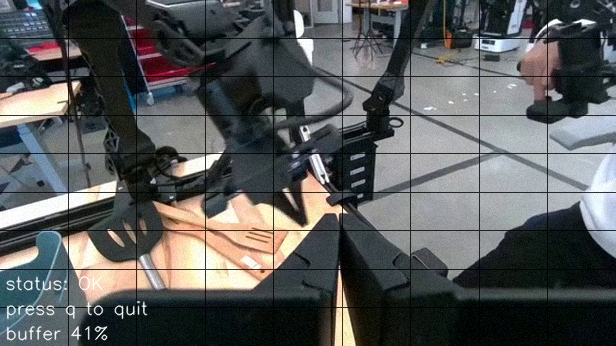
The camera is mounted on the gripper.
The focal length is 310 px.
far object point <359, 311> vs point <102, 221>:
Point <102, 221>.
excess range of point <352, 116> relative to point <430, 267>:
275.8 centimetres.
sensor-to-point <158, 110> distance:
385.1 centimetres.
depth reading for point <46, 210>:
69.4 centimetres.
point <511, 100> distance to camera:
320.4 centimetres.
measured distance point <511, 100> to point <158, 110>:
402.9 centimetres.
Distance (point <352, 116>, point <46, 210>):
276.6 centimetres.
